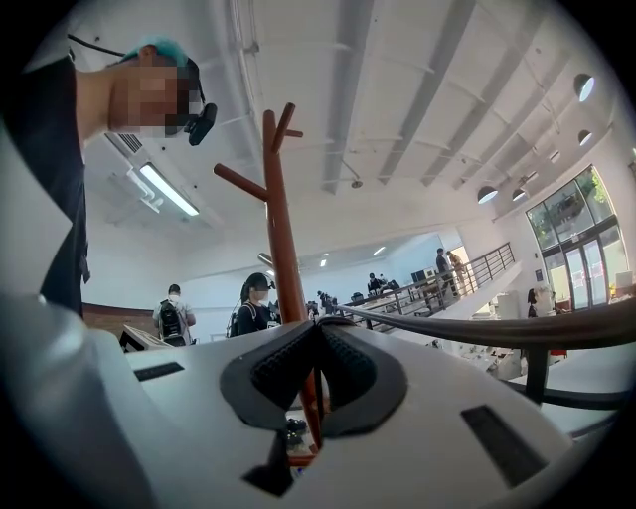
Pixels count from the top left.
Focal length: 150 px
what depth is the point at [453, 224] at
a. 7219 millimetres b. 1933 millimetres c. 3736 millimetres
c.
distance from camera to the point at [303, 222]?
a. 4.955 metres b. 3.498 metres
b.
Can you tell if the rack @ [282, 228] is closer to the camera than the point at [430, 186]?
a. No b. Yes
b.
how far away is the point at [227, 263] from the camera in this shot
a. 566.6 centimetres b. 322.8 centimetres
b.
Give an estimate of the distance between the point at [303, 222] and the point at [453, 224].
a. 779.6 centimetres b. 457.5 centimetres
b.
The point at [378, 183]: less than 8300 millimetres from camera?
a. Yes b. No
a.
